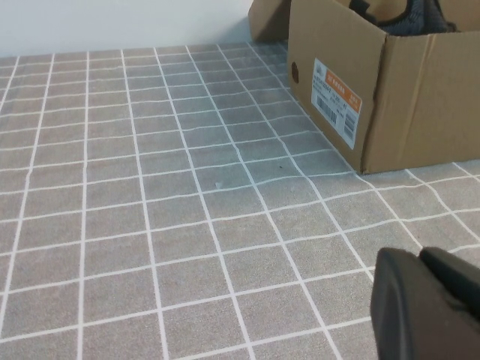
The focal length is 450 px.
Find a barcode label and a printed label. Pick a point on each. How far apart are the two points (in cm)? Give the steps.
Barcode label: pixel (349, 129), depth ≈ 42.5 cm
Printed label: pixel (334, 99), depth ≈ 44.6 cm
Gap across the image ≈ 3.4 cm
Depth gap = 44.6 − 42.5 = 2.1 cm
Straight-line distance = √(gap across the image² + depth gap²) = √(3.4² + 2.1²) = 4.0 cm
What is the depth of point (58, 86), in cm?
57.7
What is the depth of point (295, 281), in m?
0.313
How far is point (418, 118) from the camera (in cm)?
38.8
